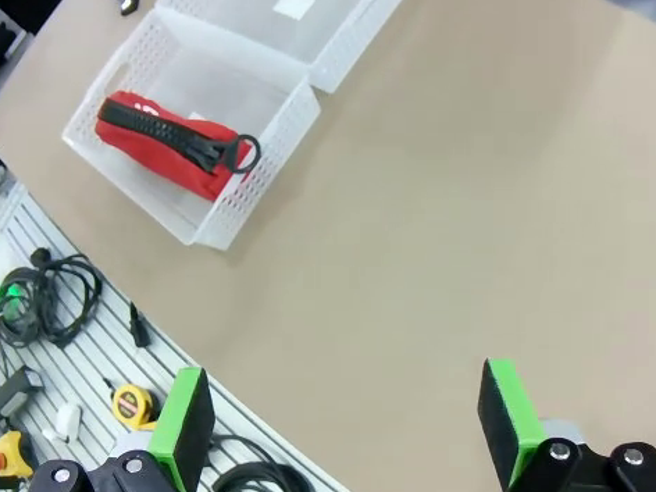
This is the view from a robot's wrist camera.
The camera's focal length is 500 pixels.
What is the distance between point <520, 191> and the pouch at <166, 145>, measured point to point?
(1) 36 cm (2) 85 cm (3) 55 cm
(1) 36 cm
From the camera, how far is the pouch at <166, 145>?
(1) 49 cm (2) 92 cm
(1) 49 cm
How far apart are point <392, 427> and point <318, 359> in real space, point to point?
(1) 34 cm (2) 18 cm (3) 10 cm
(3) 10 cm
How far does point <273, 25> sit from point <556, 243>?
(1) 44 cm (2) 78 cm
(1) 44 cm
